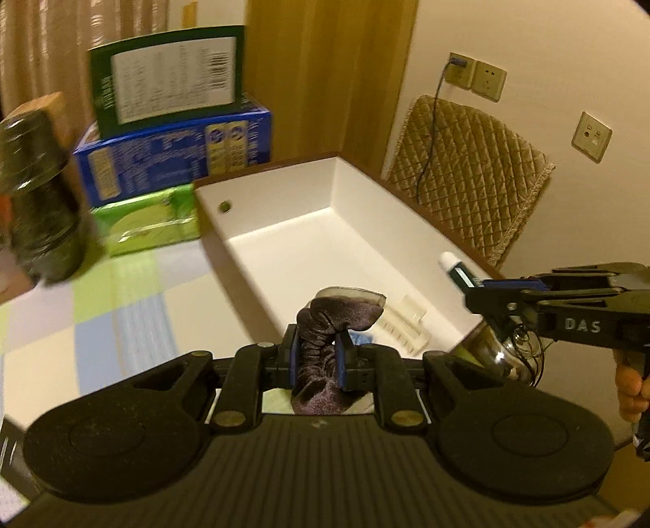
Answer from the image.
Operator: Distance from the quilted chair cover at (467, 174) to the chequered tablecloth at (81, 317)?
Robot: About 84.3 cm
Operator: Distance from the white open box at (284, 227) to the green pack at (150, 219)?
Robot: About 22.4 cm
Operator: Distance from pixel (436, 97) to pixel (176, 137)?
Robot: About 65.8 cm
Operator: Distance from pixel (262, 321) to pixel (496, 33)?
Robot: About 80.3 cm
Operator: Distance from pixel (517, 65) to pixel (82, 212)?
Robot: About 92.3 cm
Operator: what depth is pixel (517, 65) at
Robot: About 49.0 cm
Operator: Estimate the camera's range to the chequered tablecloth at (81, 317).
Robot: About 31.2 cm
